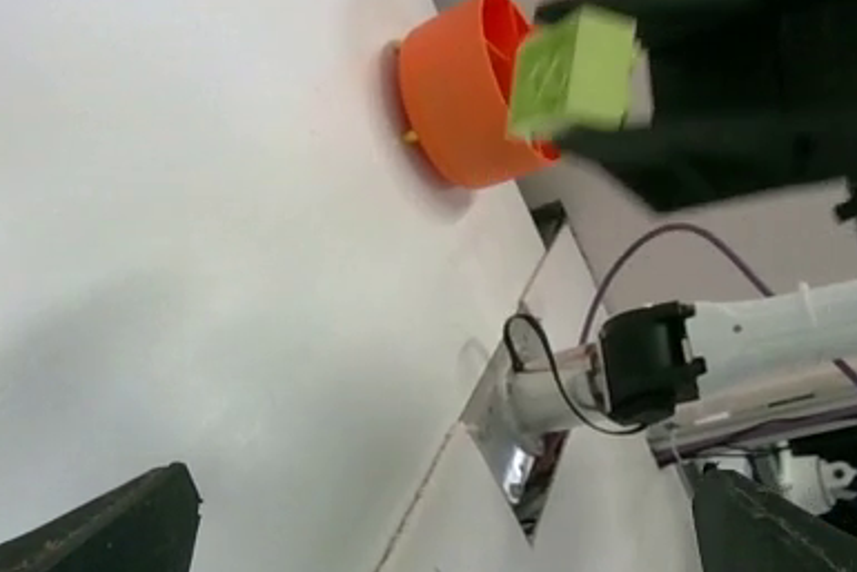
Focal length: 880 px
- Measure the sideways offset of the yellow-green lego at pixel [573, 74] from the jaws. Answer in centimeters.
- Just about 3.6 centimeters to the right.
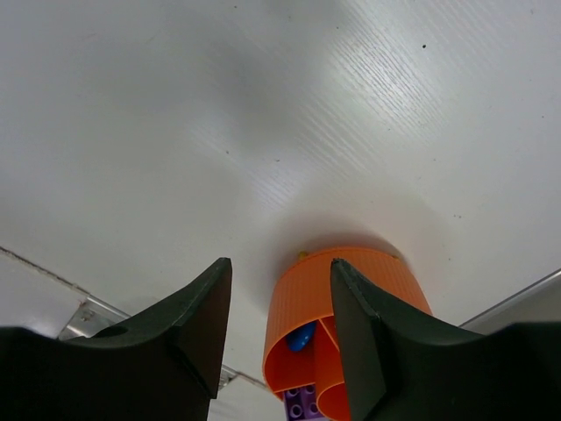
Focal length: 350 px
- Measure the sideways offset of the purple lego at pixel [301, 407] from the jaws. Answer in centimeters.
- Just about 1.5 centimeters to the right.
